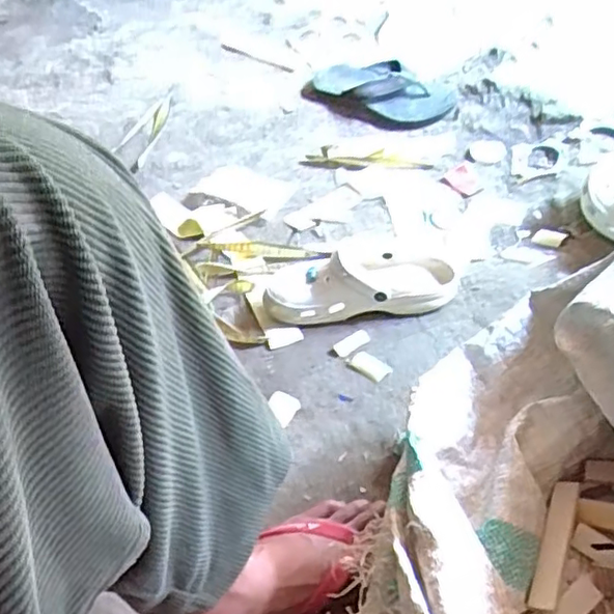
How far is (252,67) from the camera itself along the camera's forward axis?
1.25 metres

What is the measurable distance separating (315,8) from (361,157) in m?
0.45

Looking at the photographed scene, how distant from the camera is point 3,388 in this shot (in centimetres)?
20.9

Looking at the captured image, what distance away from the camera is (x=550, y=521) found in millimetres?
496

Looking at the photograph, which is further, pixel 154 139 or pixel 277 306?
pixel 154 139

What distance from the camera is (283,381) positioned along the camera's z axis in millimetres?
772

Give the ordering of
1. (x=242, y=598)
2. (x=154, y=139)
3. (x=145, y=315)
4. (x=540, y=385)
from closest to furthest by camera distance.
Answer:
(x=145, y=315) → (x=242, y=598) → (x=540, y=385) → (x=154, y=139)

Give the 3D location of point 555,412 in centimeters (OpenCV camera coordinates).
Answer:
(19.0, 8.1, 49.9)

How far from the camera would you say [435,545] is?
418 millimetres

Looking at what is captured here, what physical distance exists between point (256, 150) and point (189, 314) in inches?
31.54

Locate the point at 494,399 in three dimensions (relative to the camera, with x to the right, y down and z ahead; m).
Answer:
(0.165, 0.082, 0.574)

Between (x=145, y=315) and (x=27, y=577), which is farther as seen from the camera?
(x=145, y=315)

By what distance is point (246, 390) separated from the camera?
402 mm

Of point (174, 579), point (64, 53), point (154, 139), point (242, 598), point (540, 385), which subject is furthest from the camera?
point (64, 53)

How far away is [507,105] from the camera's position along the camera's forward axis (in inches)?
40.66

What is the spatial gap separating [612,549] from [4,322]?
443 mm

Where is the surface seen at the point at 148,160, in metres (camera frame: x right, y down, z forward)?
(-0.271, -0.251, 1.113)

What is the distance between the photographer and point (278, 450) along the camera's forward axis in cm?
46.1

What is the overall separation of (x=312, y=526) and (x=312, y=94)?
0.81 m

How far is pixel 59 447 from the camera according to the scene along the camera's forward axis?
232 millimetres

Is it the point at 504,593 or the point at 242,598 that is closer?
the point at 504,593

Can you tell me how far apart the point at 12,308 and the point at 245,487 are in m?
0.27

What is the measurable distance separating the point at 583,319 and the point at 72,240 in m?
0.39
